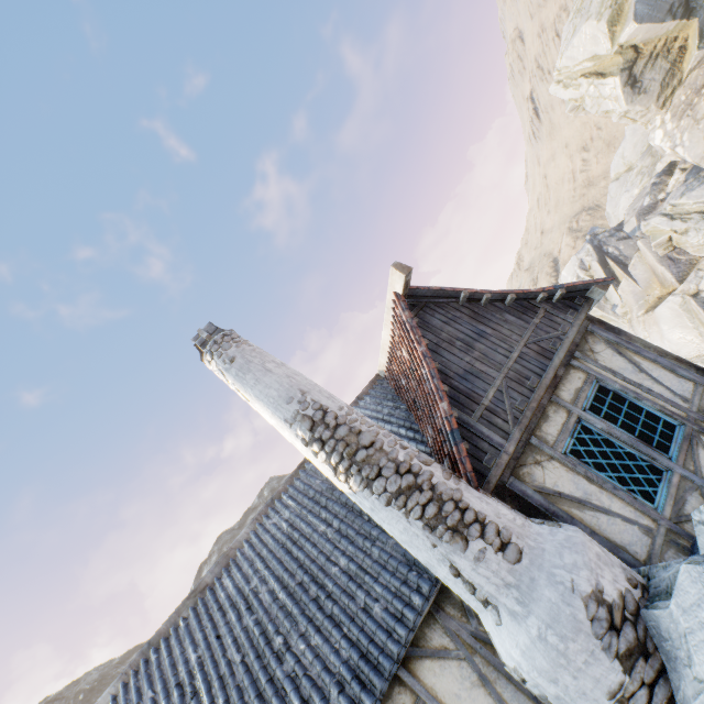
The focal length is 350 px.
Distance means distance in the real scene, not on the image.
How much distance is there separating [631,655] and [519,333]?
4.25m

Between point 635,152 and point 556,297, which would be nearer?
point 556,297

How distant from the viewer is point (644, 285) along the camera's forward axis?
2578 cm

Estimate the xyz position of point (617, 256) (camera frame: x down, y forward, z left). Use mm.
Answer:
(-7501, 27750, -20943)

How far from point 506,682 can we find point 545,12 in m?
88.7

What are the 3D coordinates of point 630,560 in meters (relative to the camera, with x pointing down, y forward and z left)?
(2.59, 4.37, -3.46)

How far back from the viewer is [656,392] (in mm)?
5645

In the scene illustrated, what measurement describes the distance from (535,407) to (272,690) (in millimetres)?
5175

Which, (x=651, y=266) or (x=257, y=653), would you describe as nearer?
(x=257, y=653)

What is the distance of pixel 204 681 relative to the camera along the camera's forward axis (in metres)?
5.04

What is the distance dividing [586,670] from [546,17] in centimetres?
8761

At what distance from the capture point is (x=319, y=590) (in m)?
5.21

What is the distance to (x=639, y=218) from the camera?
86.4ft

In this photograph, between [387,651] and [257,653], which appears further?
[257,653]

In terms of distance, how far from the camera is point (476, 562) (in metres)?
3.88

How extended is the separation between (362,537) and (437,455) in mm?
1738

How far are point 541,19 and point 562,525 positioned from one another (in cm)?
8789

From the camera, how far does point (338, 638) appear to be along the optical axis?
454 centimetres

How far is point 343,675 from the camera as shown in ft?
13.7

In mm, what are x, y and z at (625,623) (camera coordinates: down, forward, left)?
(2577, 3346, -2598)

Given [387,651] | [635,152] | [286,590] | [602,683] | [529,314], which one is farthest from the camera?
[635,152]

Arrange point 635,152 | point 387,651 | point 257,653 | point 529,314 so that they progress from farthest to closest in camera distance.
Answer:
point 635,152
point 529,314
point 257,653
point 387,651

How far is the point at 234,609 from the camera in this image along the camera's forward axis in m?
5.73
